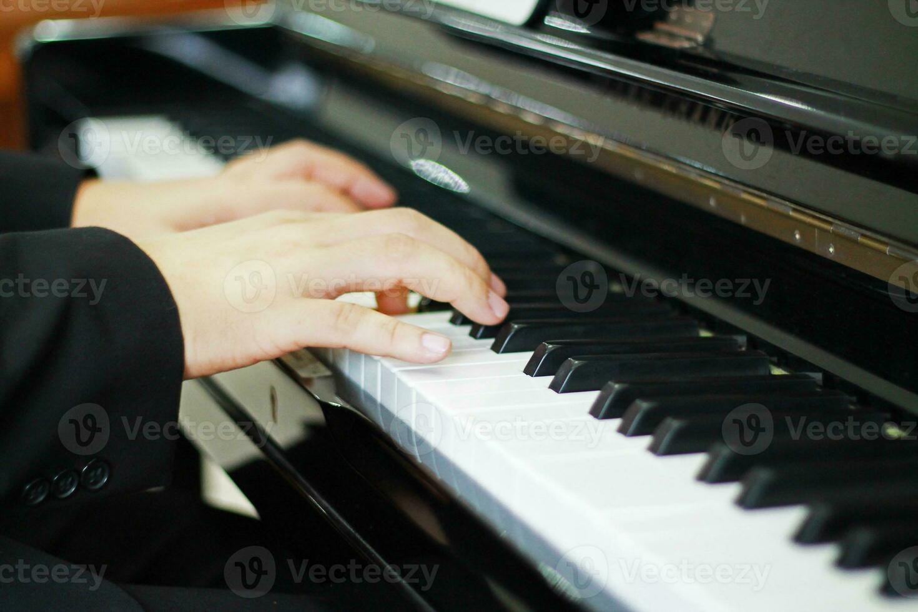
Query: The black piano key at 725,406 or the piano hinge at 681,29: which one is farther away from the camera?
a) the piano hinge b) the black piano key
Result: a) the piano hinge
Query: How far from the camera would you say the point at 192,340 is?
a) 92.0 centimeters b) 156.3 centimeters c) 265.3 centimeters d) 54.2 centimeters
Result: d) 54.2 centimeters
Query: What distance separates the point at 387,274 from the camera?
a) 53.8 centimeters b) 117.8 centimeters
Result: a) 53.8 centimeters
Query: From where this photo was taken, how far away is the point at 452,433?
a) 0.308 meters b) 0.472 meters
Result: b) 0.472 meters
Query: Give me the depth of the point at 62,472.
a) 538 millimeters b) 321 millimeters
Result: a) 538 millimeters
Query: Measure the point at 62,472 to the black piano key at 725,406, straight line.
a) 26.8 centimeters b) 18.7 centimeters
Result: a) 26.8 centimeters
